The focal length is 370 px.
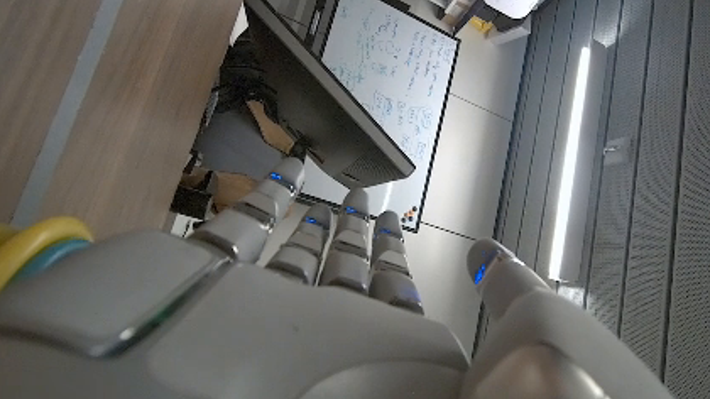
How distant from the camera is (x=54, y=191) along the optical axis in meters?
0.242

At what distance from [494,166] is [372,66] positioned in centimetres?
108.7

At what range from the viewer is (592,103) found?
1.812 m

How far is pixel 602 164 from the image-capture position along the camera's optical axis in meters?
1.719

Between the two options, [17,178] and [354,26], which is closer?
[17,178]

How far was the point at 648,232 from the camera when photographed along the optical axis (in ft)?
4.579

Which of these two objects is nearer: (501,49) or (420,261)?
(420,261)

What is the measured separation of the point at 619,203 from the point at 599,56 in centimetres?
81.6

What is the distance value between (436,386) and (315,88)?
0.648m

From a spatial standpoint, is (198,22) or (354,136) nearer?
(198,22)

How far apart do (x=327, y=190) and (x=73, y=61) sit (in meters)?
1.837

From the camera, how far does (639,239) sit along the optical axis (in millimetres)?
1425

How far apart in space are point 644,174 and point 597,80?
619 millimetres

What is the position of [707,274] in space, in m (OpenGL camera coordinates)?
(1.250, -0.249, -1.134)

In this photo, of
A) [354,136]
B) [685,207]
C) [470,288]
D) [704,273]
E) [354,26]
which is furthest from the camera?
[470,288]

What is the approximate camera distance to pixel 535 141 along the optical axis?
2.330 metres

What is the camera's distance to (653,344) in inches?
49.93

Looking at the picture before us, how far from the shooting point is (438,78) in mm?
2253

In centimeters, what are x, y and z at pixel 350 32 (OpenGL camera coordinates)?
(-0.8, 87.8, -216.9)

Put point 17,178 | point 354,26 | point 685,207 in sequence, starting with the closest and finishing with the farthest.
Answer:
point 17,178, point 685,207, point 354,26

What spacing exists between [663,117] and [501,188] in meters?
1.182

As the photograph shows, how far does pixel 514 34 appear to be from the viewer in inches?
101.18

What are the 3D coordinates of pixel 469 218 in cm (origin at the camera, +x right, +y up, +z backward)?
(79.3, -12.3, -247.7)
